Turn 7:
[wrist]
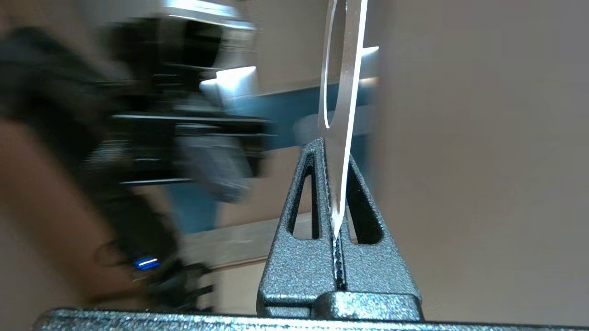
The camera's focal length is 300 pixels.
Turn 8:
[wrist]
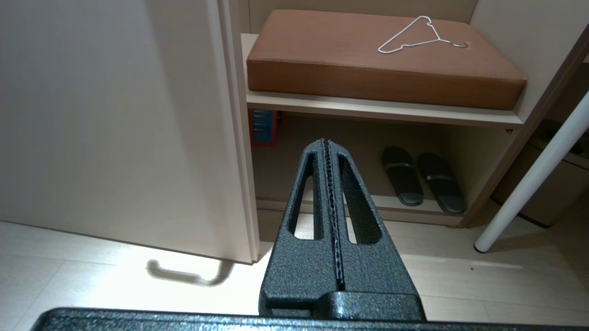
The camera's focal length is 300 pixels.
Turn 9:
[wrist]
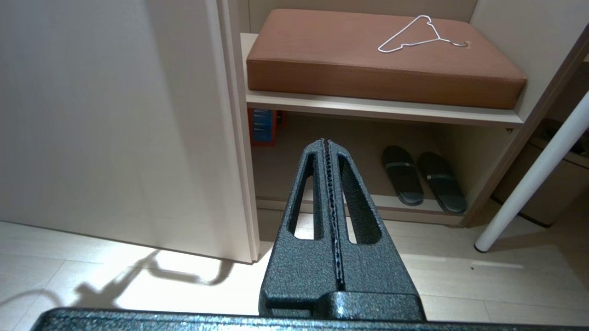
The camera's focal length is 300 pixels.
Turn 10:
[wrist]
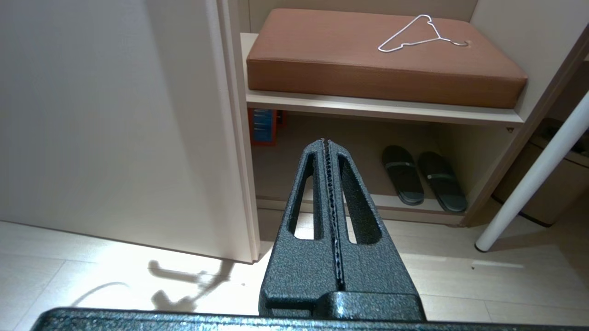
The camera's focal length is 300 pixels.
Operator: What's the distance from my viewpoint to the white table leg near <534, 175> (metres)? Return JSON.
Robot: {"estimate_m": 0.702}
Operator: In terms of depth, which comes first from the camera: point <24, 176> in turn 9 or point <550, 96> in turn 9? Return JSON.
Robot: {"estimate": "point <550, 96> in turn 9"}
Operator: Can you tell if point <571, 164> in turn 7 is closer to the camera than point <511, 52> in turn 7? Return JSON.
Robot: {"estimate": true}
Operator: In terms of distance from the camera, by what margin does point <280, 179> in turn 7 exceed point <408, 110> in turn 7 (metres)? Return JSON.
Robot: {"estimate_m": 0.986}
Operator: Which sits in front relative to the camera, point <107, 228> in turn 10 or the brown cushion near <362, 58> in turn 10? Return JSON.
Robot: {"estimate": "brown cushion near <362, 58> in turn 10"}
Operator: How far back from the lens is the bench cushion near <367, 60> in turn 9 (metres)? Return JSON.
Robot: {"estimate_m": 0.733}
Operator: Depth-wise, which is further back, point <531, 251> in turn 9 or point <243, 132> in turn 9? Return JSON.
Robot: {"estimate": "point <531, 251> in turn 9"}
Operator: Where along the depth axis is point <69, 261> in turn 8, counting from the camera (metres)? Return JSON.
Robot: {"estimate_m": 0.879}
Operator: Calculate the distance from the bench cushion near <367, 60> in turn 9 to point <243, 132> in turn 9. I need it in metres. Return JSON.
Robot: {"estimate_m": 0.377}
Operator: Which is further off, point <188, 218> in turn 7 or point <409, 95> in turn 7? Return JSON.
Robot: {"estimate": "point <188, 218> in turn 7"}
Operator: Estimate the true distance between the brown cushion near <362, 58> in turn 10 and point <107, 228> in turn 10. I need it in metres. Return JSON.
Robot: {"estimate_m": 0.867}
